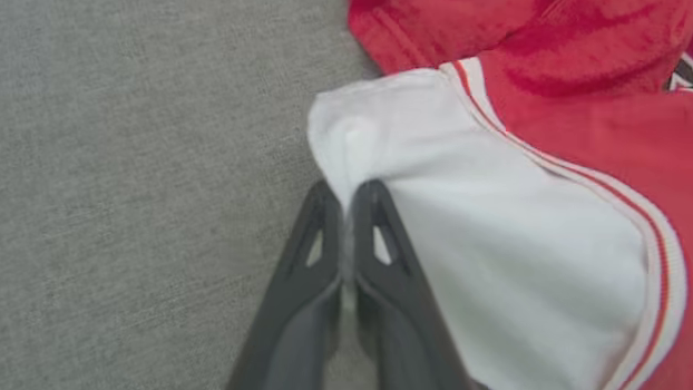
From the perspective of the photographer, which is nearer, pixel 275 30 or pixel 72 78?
pixel 72 78

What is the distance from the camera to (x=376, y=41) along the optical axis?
0.749 feet

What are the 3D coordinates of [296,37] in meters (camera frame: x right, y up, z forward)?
(-0.022, 0.070, 0.236)

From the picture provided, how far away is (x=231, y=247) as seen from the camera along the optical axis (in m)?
0.20

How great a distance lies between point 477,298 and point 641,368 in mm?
56

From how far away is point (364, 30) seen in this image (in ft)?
0.76

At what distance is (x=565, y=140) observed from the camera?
0.690ft

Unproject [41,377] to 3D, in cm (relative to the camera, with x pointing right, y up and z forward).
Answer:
(-9.7, -5.8, 17.2)

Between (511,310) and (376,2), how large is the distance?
14.5cm

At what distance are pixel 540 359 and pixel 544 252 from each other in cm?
3.4

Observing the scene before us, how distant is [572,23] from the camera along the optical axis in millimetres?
207

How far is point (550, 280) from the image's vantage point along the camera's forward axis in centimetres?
14.0

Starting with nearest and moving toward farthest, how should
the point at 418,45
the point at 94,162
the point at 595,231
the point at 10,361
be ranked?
the point at 595,231 → the point at 10,361 → the point at 94,162 → the point at 418,45

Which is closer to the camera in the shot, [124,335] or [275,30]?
[124,335]

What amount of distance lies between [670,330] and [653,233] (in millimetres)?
27

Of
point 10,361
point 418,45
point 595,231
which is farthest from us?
point 418,45

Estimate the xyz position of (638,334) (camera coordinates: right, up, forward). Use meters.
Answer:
(0.079, -0.037, 0.150)

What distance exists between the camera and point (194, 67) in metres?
0.22

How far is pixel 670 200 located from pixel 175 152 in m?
0.19

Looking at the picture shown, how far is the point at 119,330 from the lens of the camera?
18.0 centimetres

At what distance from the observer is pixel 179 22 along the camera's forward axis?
23.3 centimetres

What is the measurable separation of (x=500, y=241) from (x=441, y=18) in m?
0.12
